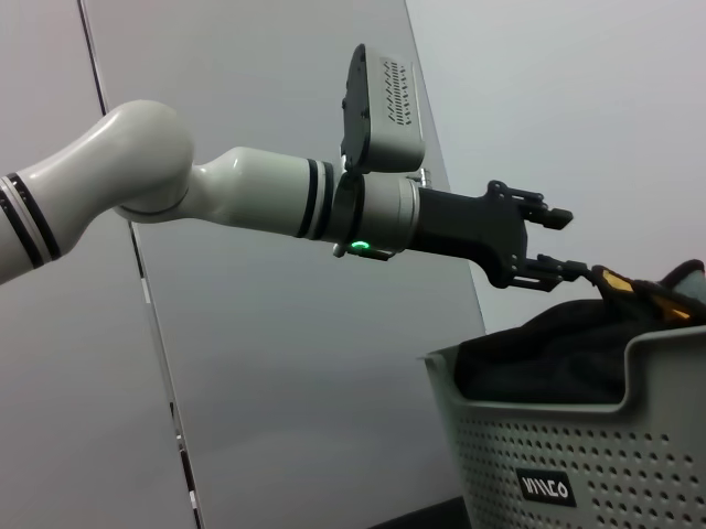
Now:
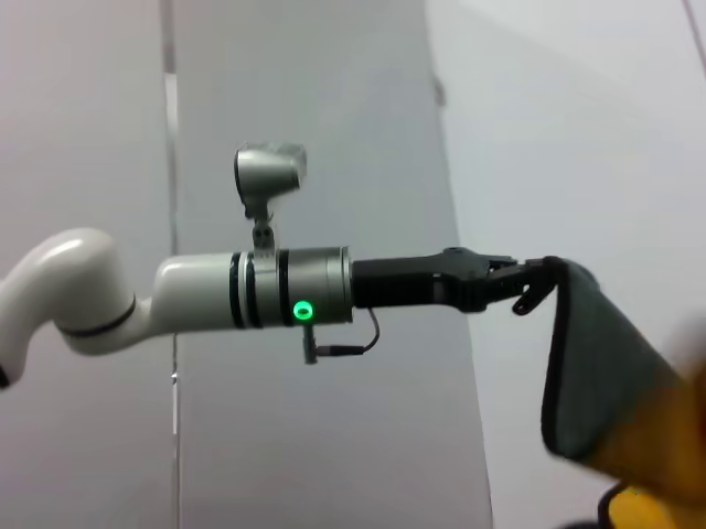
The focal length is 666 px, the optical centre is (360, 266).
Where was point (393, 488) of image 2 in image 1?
[376, 315]
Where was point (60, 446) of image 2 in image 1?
[19, 316]
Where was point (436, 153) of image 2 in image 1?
out of view
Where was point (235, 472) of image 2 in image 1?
[211, 319]
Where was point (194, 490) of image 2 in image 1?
[172, 342]
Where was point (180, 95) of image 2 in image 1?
out of view
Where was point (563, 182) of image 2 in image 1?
out of view
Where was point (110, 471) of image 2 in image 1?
[79, 334]
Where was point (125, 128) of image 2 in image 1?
out of view
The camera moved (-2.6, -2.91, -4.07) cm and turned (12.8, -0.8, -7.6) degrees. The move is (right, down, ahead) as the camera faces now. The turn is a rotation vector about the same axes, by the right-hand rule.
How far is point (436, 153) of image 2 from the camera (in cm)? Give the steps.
Same point in image 1: out of view, so can't triangulate
Depth by eye ≈ 91.8 cm
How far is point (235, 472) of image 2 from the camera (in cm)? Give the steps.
Same point in image 1: (211, 319)
Lens distortion: small
Corrected for the turn = (211, 319) rotated by (-12.8, 0.8, 7.6) degrees = (199, 452)
Disparity in x = 199 - 235 = -36 px
Pixels from centre = 199 - 360 = -161 px
Depth = (focal length * move right - pixels from centre * move ahead) / disparity = (666 * (-2.6) - (-161) * (-4.07)) / (-36) = (-1731.6 - 655.27) / (-36) = -2386.87 / (-36) = 66.3 cm
